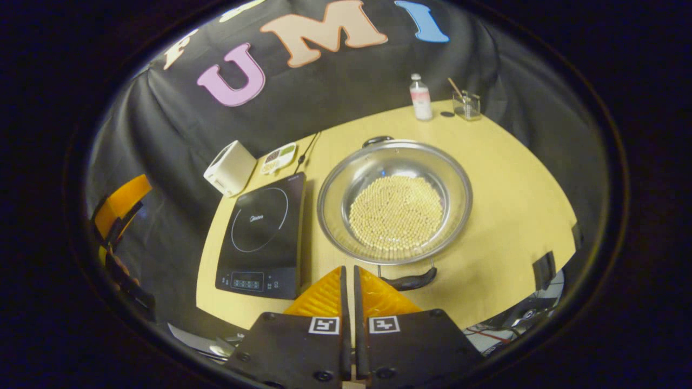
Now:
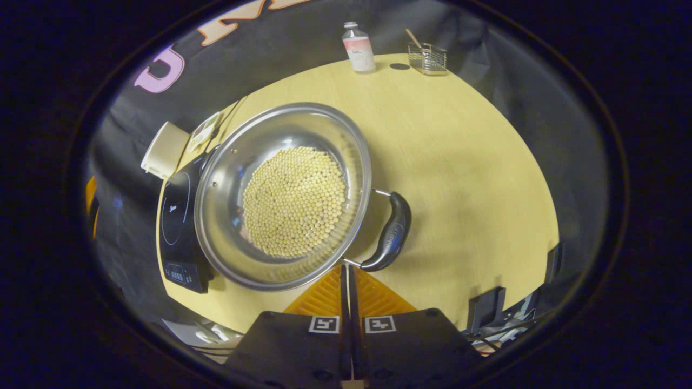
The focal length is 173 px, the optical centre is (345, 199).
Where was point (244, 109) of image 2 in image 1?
[322, 142]
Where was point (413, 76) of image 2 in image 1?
[458, 123]
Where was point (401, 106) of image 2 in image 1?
[458, 148]
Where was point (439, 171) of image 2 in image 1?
[491, 188]
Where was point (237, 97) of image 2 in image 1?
[313, 130]
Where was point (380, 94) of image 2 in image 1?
[441, 139]
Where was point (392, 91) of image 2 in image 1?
[448, 137]
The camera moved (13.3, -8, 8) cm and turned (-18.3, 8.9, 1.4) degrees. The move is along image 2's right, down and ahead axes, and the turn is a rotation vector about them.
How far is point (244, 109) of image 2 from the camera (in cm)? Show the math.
Match in image 1: (322, 142)
Lens distortion: too large to triangulate
Depth by eye ≈ 40.0 cm
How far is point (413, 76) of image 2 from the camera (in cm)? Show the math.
Match in image 1: (458, 123)
Lens distortion: too large to triangulate
Depth by eye ≈ 28.9 cm
